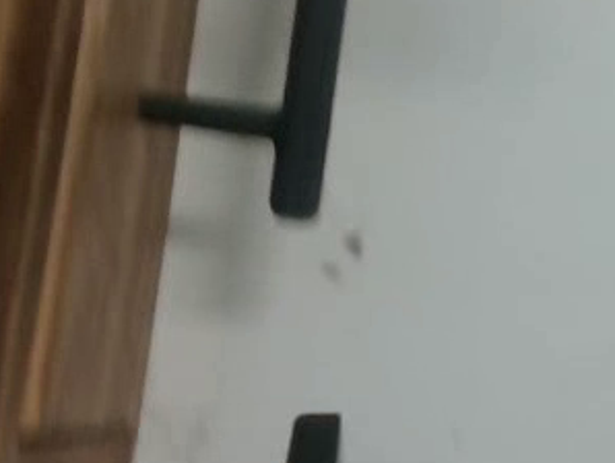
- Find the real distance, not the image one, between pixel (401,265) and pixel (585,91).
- 0.087 m
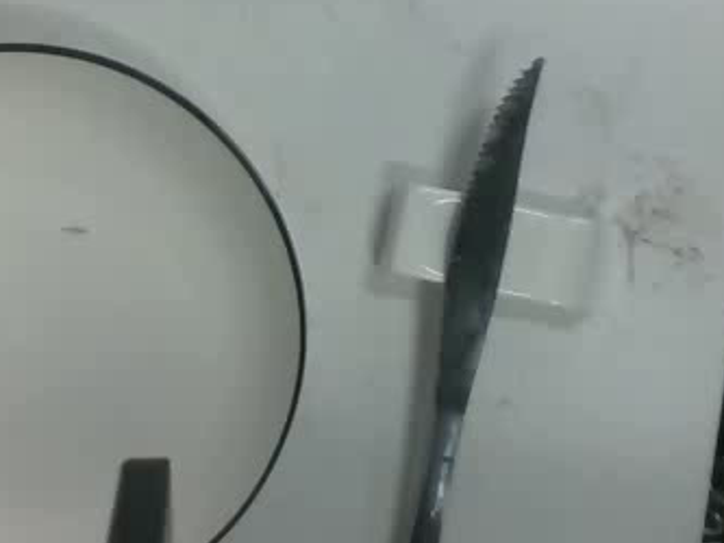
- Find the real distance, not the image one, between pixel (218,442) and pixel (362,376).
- 0.055 m
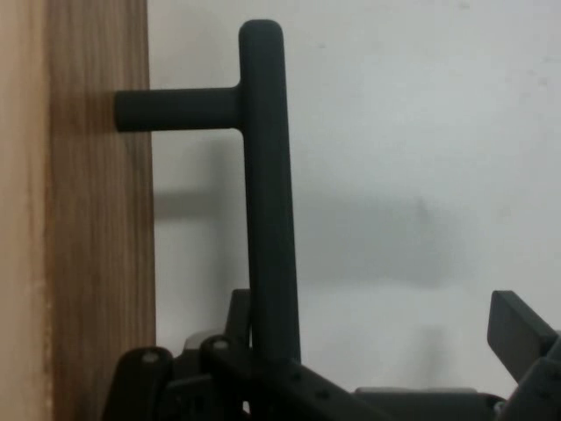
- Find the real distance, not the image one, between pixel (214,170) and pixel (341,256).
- 0.070 m
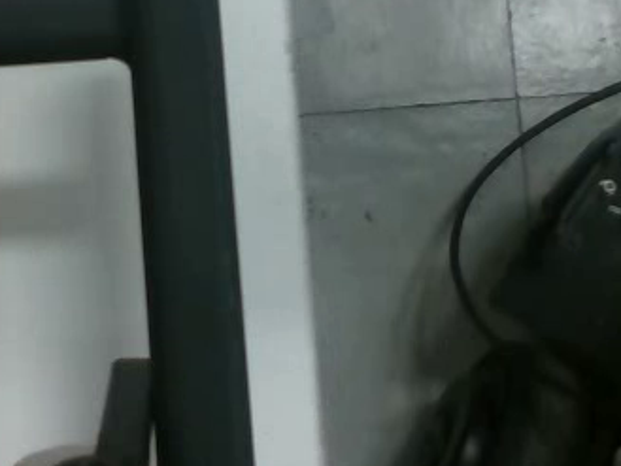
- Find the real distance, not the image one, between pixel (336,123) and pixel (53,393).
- 0.778 m
